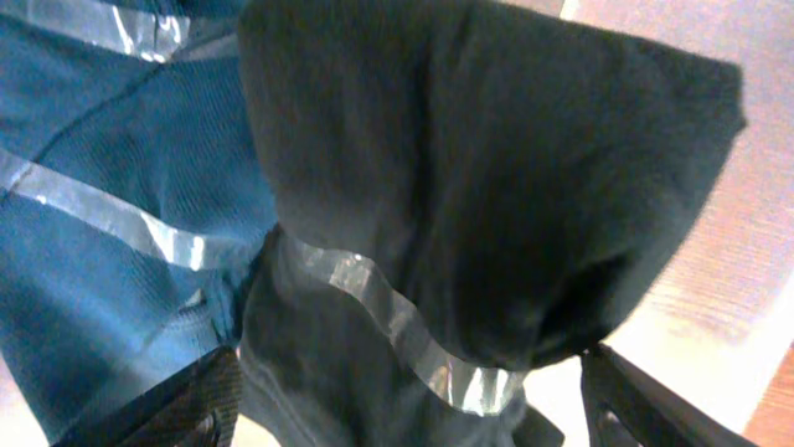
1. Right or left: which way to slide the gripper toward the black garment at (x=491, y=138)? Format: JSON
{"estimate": "right"}
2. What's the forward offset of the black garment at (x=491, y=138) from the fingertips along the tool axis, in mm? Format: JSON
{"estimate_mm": 15}
